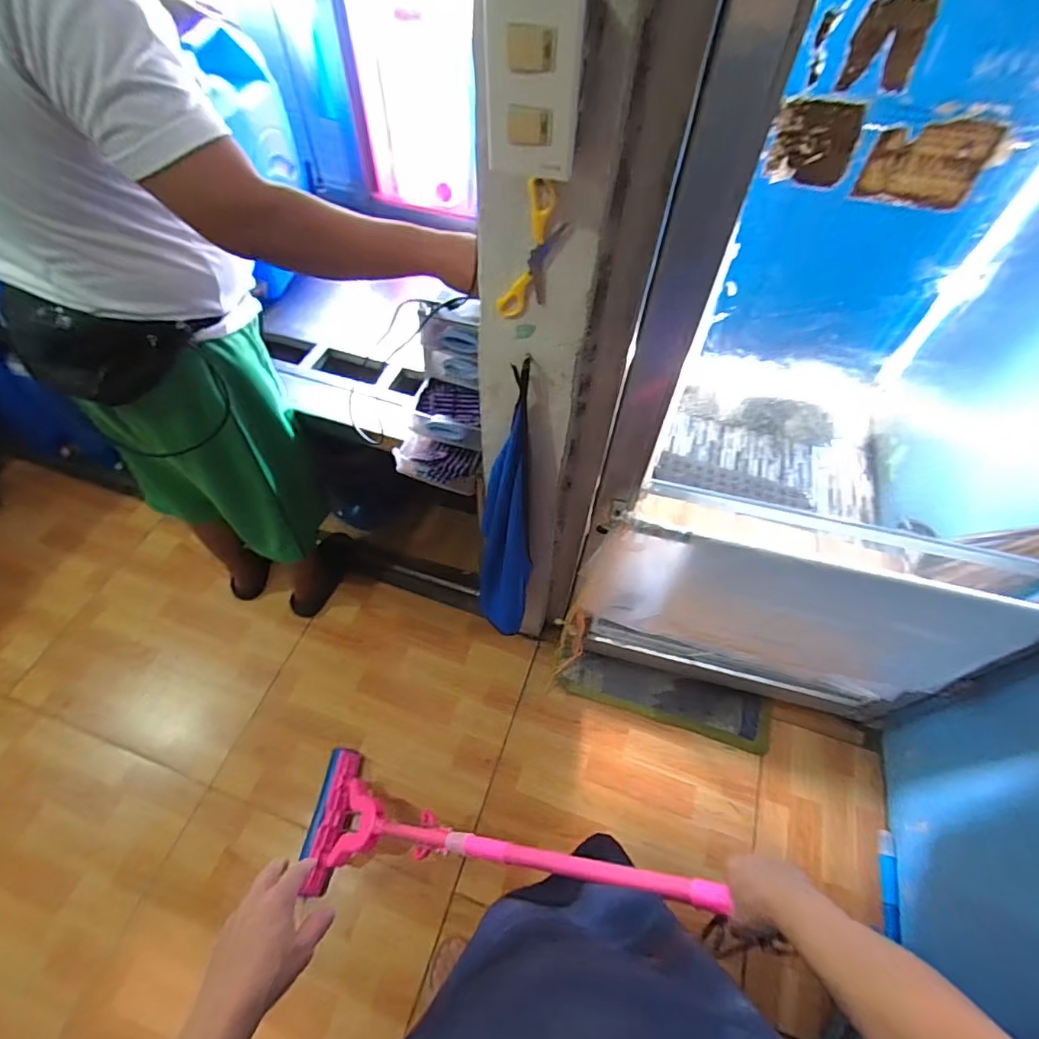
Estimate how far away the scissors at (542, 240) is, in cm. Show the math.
Opposite edges: (552, 181), (515, 319)
Real size across the view ≈ 14.8 cm
Apparent size = √((552 - 515)² + (319 - 181)²) = 143 px
Focal length ≈ 530 px
Depth = focal length × real size / apparent size = 530 × 14.8 / 143 = 54.9 cm
